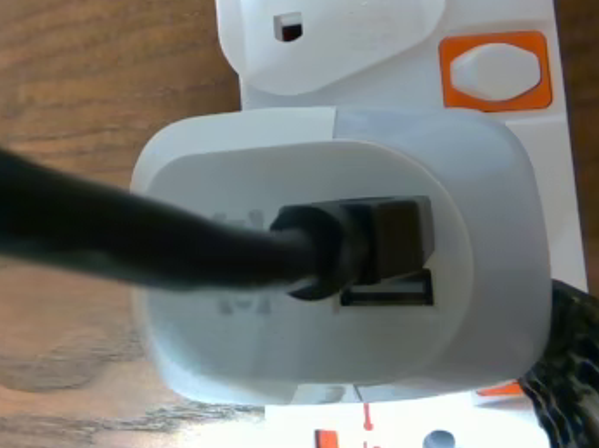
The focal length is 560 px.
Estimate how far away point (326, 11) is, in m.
0.12
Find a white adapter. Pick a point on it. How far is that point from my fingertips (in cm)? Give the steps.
Where the fingertips would meet: at (222, 350), depth ~ 9.5 cm
White adapter: at (388, 14), depth ~ 11.1 cm
Forward = object depth - fingertip depth = 11.1 - 9.5 = 1.6 cm
Right of the fingertips ~ 3.3 cm
Down from the fingertips ~ -6.1 cm
Total distance = sqrt(forward**2 + right**2 + down**2) = sqrt(1.6**2 + 3.3**2 + (-6.1)**2) = 7.1 cm
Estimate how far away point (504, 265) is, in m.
0.08
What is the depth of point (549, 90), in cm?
11.0
